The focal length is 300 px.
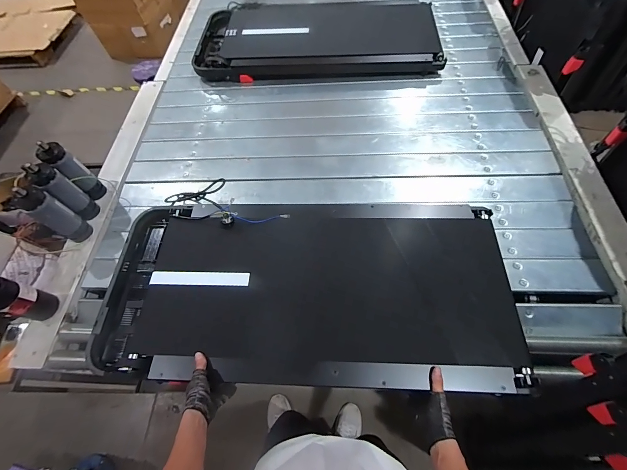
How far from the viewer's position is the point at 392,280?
2.466 feet

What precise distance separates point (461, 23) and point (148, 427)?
7.510ft

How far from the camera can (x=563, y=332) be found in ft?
2.564

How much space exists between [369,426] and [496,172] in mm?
1107

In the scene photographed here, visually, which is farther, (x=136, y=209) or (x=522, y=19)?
(x=522, y=19)

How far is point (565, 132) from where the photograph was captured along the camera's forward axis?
1029mm

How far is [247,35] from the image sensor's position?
4.357ft

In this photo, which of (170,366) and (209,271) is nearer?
(170,366)

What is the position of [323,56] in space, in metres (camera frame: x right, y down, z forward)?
(0.044, -0.765, 1.266)

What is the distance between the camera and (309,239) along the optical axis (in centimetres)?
82.8

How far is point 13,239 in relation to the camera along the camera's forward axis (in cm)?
79.5

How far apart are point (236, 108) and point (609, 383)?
1.350 m

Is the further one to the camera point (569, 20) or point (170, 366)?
point (569, 20)

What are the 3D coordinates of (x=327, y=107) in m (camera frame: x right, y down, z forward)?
(0.058, -0.529, 1.224)

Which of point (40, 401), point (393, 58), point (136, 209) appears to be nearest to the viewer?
point (136, 209)

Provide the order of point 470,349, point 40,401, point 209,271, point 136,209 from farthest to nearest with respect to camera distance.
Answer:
point 40,401, point 136,209, point 209,271, point 470,349

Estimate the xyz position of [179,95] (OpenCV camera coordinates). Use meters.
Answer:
(-0.584, -0.607, 1.283)

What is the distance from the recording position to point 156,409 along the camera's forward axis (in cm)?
131.5

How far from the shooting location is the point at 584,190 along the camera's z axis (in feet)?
3.052

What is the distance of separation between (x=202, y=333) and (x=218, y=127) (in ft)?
2.643

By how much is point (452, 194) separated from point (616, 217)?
0.454m

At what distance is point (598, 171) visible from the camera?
93.5 centimetres

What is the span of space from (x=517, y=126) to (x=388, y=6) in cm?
72.2
